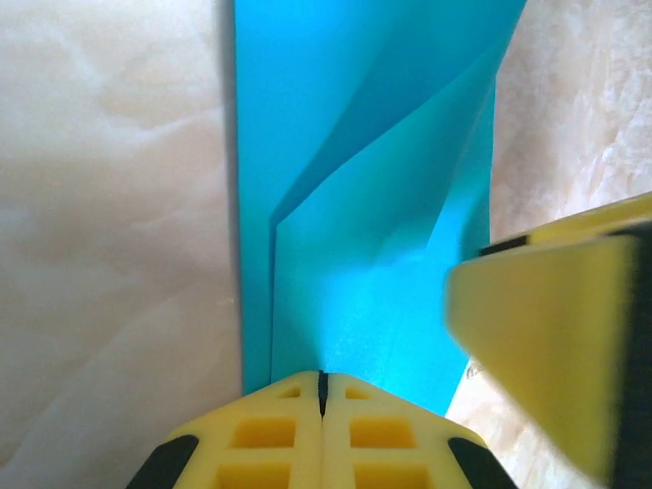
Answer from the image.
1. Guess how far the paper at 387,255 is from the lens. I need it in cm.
10.5 centimetres
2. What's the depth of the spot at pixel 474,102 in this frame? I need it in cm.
12.3 centimetres
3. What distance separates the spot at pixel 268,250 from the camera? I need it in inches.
3.2 inches
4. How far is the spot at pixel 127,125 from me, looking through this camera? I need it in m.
0.063 metres
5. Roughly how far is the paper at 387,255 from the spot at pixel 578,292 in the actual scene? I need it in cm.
5.3 centimetres
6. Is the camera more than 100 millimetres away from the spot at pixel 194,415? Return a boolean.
false
